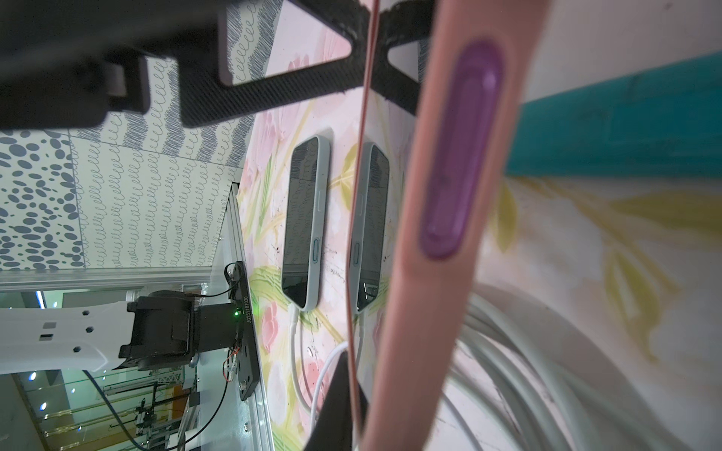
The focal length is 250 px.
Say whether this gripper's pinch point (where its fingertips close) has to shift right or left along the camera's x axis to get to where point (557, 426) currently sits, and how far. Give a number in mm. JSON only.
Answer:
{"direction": "right", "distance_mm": 61}

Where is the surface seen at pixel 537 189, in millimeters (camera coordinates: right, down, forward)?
(70, -11, 98)

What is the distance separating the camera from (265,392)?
0.319 metres

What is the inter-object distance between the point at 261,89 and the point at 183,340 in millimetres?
368

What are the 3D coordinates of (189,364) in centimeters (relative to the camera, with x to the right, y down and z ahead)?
(-24.0, 19.3, 36.1)

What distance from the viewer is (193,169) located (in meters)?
0.537

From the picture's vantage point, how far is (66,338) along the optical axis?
0.895 ft

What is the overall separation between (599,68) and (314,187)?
0.604 feet

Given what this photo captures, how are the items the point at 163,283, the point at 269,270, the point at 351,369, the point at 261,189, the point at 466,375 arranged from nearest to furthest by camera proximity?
the point at 351,369
the point at 466,375
the point at 269,270
the point at 261,189
the point at 163,283

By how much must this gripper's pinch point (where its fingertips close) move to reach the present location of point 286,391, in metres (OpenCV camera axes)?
(-0.076, 0.119, 0.173)

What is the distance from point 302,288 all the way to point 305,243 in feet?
0.127

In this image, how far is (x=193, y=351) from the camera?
13.69 inches

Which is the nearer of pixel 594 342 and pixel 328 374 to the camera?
pixel 594 342

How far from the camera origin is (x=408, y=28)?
8.6cm

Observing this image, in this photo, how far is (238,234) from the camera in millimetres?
514

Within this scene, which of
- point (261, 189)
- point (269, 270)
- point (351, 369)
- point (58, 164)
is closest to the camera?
point (351, 369)

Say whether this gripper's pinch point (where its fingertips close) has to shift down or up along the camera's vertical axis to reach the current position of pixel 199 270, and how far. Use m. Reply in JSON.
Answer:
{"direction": "down", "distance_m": 0.082}

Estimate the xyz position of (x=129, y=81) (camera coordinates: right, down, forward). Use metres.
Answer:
(-0.079, -0.045, 0.087)

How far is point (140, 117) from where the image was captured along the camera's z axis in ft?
1.449

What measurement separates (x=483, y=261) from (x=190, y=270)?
803 millimetres

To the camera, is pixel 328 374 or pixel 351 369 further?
pixel 328 374

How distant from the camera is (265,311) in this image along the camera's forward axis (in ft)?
1.123

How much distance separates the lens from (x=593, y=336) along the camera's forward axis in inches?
3.27

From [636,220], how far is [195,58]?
14.9cm

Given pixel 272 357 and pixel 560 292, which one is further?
pixel 272 357

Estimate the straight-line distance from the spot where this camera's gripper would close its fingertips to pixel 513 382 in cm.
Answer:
5.3

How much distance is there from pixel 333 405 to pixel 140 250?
0.755 metres
